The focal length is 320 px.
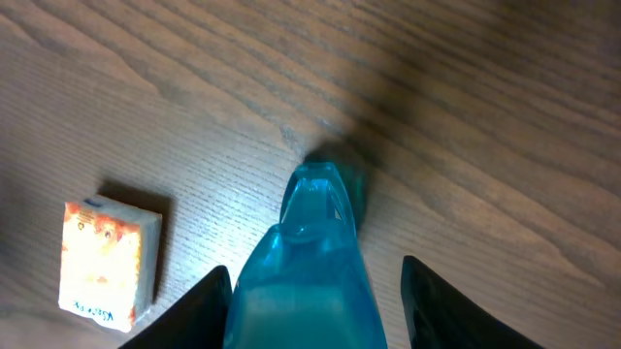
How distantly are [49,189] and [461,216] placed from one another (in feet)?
0.871

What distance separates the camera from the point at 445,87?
0.172 meters

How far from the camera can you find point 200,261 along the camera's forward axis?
0.208 metres

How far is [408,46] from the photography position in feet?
0.557

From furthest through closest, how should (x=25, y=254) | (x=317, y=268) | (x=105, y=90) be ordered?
1. (x=25, y=254)
2. (x=105, y=90)
3. (x=317, y=268)

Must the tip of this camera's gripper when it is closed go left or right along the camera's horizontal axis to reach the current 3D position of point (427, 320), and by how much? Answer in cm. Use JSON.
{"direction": "right", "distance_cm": 3.0}

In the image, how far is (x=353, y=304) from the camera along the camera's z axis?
0.285ft

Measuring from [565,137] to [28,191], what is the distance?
1.094ft

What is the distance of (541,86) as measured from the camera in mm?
166

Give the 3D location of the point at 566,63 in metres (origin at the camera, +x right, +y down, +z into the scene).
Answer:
(0.135, -0.057, 0.163)

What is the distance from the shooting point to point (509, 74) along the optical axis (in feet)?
0.548

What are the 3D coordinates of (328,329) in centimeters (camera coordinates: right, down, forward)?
(0.5, 4.0, 8.1)

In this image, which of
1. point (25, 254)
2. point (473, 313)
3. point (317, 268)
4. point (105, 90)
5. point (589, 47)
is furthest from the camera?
point (25, 254)

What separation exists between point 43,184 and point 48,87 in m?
0.065

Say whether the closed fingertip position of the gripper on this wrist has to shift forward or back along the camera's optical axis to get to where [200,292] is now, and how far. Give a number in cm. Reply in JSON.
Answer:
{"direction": "back", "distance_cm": 1.9}

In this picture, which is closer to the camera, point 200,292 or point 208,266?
point 200,292

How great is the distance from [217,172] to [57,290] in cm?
15.4

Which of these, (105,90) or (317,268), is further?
(105,90)

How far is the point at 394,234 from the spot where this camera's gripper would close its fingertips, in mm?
109

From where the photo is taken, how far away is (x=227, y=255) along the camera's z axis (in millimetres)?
205

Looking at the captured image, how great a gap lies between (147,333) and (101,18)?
0.195 meters

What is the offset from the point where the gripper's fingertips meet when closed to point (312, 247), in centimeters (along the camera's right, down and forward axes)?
(0.2, -1.0, 1.1)

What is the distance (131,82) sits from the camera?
0.620 ft

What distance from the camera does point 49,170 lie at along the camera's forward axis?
0.206 metres

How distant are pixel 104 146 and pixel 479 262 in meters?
0.244

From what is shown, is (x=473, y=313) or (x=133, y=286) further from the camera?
(x=133, y=286)

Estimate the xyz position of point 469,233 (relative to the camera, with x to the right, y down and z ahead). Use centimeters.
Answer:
(9.5, 3.6, 18.5)
